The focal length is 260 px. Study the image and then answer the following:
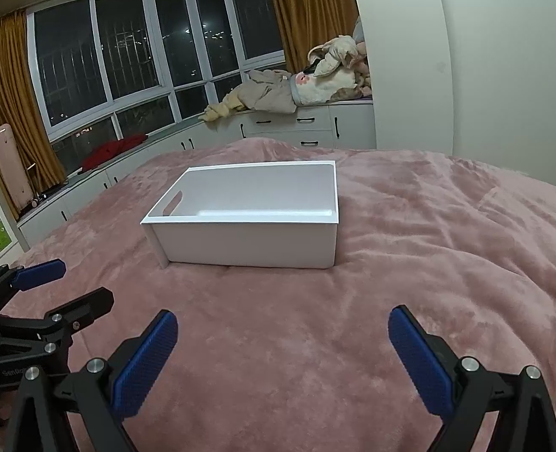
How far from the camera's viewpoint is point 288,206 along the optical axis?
1.665 feet

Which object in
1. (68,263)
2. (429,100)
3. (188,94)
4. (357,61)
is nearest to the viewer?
(68,263)

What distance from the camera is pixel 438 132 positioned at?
3.195 ft

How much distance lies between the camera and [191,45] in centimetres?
233.4

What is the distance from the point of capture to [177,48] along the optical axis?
7.271 feet

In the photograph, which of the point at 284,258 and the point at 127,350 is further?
the point at 284,258

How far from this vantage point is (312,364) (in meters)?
0.25

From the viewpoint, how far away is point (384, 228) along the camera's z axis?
0.40 m

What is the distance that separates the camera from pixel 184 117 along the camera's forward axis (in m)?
2.54

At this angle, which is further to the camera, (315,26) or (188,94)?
(188,94)

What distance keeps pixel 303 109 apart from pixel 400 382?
1.71 meters

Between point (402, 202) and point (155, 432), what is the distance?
51.4 centimetres

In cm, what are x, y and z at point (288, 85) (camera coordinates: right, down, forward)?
(6.6, -97.8, 162.4)

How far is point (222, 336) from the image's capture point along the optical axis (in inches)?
11.59

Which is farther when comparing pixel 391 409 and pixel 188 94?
pixel 188 94

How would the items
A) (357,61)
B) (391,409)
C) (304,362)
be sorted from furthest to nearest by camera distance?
(357,61) → (304,362) → (391,409)

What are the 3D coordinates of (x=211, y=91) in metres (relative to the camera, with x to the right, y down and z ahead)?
(-0.782, -1.575, 2.688)

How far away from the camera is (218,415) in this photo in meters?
0.21

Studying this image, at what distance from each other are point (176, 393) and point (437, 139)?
1284 mm

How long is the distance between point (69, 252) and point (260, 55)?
234.7 centimetres

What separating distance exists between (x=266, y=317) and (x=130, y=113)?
2.53 m

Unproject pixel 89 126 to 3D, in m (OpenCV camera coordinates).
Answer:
(-1.666, -0.886, 1.731)

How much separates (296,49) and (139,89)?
1567 millimetres
